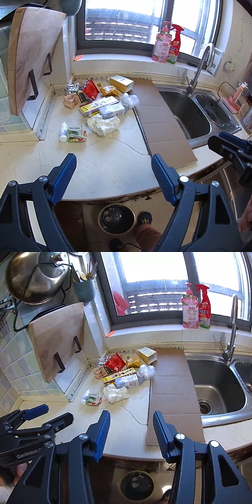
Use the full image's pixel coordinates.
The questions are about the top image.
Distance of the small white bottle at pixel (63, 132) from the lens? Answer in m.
0.336 m

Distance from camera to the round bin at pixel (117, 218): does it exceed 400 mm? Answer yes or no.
yes

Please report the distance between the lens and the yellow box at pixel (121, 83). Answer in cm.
52.3 cm

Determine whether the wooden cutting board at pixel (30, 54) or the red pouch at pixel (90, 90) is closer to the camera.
the wooden cutting board

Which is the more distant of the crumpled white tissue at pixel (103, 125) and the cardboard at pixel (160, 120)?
the cardboard

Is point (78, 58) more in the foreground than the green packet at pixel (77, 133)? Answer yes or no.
no

